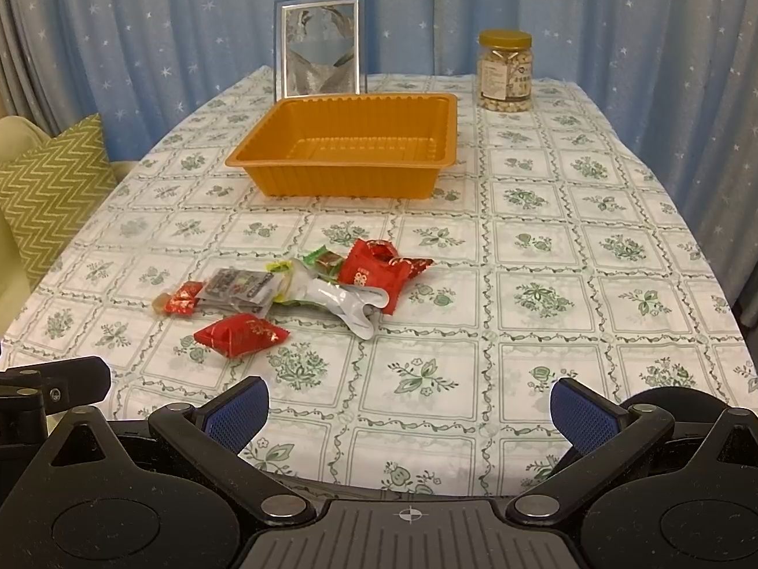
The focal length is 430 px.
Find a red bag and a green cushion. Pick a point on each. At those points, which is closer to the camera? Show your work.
Red bag: at (238, 335), depth ≈ 31.7 cm
Green cushion: at (49, 191), depth ≈ 83.6 cm
Depths: 31.7 < 83.6
Closer to the camera: red bag
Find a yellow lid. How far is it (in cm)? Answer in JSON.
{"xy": [496, 37], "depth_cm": 65.4}
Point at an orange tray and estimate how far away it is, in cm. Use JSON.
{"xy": [338, 144], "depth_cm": 62.5}
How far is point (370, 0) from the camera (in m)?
0.860
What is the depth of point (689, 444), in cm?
7.3
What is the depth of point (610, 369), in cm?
31.5
